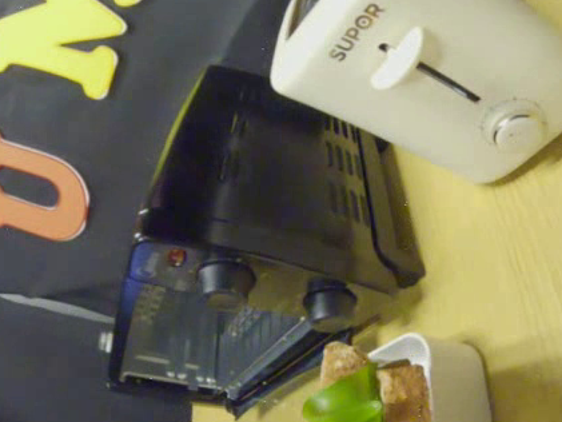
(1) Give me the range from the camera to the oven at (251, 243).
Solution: 21.9 centimetres
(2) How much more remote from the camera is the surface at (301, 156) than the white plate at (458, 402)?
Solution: 13.8 centimetres
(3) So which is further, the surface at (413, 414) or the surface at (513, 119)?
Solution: The surface at (513, 119)
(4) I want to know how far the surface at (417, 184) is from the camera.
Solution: 31.7 centimetres
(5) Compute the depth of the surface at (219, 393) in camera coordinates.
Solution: 43.2 centimetres
